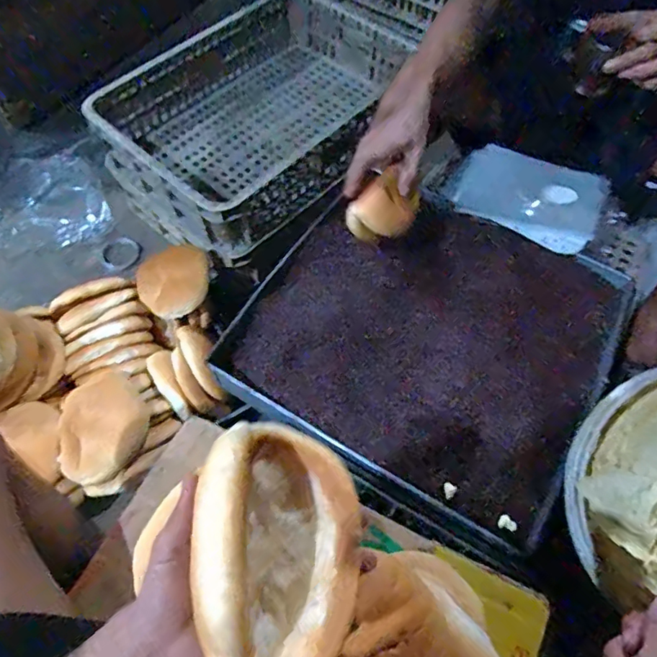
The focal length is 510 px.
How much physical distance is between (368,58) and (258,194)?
584mm

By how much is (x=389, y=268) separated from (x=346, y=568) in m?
0.511

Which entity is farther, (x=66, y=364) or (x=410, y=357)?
(x=66, y=364)

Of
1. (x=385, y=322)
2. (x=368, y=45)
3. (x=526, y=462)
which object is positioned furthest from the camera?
(x=368, y=45)

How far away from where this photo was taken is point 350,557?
307 mm

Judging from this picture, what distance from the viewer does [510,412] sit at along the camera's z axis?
670mm

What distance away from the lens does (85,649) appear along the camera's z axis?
327 millimetres

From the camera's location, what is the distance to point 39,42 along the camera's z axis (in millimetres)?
1068

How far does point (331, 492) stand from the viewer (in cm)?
32.2

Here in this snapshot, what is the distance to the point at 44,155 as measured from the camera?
1.293 metres

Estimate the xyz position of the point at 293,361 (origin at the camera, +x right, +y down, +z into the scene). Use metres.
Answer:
(-0.049, 0.047, 0.722)

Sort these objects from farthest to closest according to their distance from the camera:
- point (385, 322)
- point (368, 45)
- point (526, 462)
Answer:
1. point (368, 45)
2. point (385, 322)
3. point (526, 462)

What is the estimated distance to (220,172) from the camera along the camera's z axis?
3.942ft

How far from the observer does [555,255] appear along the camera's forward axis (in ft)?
2.674

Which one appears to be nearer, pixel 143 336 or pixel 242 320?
pixel 242 320

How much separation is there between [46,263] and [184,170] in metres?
0.441

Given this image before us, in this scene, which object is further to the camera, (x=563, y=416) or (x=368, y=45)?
(x=368, y=45)

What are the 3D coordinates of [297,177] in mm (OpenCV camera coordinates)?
(-64, -309, 1053)

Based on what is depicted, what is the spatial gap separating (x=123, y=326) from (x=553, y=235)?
798 mm

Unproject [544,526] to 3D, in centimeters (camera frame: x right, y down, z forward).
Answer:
(26.0, 24.0, 62.0)

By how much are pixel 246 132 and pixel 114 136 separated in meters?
0.310

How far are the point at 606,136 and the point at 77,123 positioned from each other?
117.2 cm

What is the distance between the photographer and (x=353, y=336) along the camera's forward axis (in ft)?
2.401
